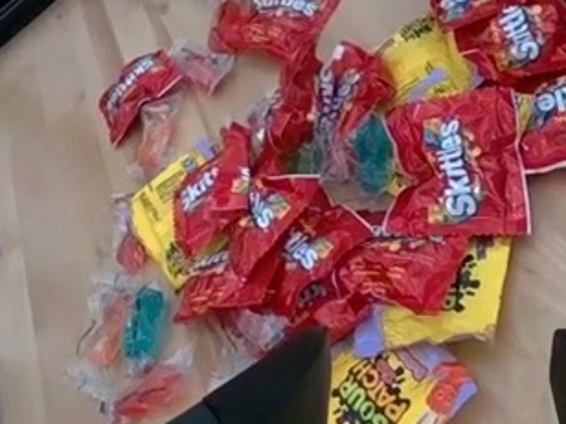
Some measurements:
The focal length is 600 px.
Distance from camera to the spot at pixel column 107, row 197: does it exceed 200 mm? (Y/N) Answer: Y
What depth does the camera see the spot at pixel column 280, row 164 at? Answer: 366 mm
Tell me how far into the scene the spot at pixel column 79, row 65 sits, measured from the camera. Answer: 600 mm
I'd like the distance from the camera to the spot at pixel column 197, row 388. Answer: 347 mm
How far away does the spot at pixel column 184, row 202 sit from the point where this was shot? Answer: 388 mm
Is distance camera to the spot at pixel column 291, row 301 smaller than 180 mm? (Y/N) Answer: N
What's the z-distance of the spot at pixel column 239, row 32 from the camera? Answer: 463 mm
